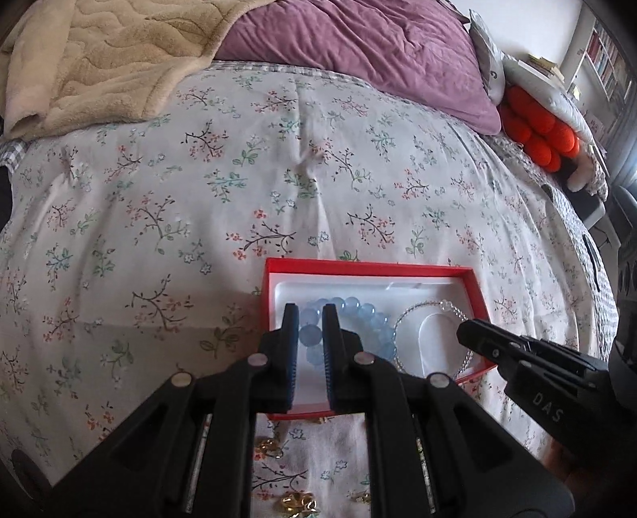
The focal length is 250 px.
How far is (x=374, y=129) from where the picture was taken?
301mm

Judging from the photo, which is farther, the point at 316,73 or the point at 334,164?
the point at 316,73

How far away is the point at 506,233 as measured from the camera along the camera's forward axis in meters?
0.322

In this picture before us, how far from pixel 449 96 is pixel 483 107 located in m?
0.151

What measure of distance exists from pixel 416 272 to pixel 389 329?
2.01 inches

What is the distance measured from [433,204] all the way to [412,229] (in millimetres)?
71

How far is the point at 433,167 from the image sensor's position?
0.328 meters

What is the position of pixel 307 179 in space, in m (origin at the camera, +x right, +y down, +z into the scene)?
(-0.011, -0.084, 0.253)

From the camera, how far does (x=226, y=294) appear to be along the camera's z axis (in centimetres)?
17.5

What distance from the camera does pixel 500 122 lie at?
21.04 inches

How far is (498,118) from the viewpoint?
0.528 metres

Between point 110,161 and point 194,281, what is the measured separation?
8.63 inches

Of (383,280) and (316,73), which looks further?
(316,73)

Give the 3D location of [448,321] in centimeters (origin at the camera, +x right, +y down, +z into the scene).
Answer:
(10.9, 5.3, 18.1)

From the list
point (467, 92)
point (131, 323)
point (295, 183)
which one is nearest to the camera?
point (131, 323)

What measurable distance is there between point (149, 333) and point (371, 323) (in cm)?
15.7

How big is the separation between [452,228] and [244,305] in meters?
0.261

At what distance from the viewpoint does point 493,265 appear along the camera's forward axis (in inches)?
10.98

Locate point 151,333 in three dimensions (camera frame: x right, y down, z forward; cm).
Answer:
(-11.8, 5.4, 14.2)

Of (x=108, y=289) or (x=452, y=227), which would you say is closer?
(x=108, y=289)

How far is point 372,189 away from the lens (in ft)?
0.922

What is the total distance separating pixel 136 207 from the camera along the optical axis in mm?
188

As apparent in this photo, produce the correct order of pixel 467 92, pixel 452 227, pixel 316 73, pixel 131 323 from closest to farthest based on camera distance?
pixel 131 323, pixel 452 227, pixel 316 73, pixel 467 92
